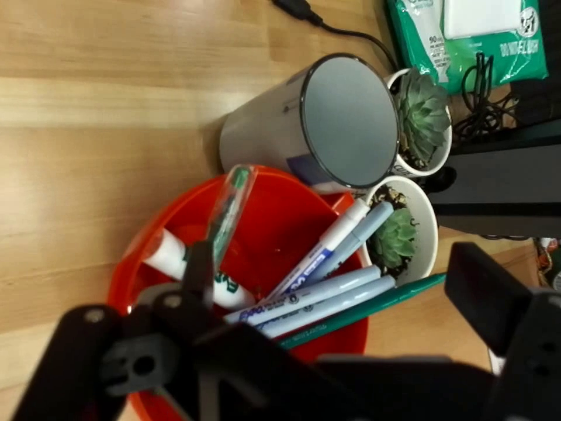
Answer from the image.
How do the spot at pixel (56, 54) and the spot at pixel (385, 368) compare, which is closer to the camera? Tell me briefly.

It's the spot at pixel (385, 368).

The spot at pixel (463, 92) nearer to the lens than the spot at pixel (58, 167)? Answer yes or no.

No.

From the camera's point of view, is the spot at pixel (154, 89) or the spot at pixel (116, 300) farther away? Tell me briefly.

The spot at pixel (154, 89) is further.

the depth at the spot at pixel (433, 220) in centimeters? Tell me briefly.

Approximately 33.4 cm.

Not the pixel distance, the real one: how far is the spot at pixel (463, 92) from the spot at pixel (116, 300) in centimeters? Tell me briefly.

About 39.9 cm apart.

